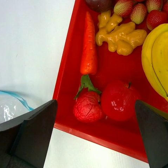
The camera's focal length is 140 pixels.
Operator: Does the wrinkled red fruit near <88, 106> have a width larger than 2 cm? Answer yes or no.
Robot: yes
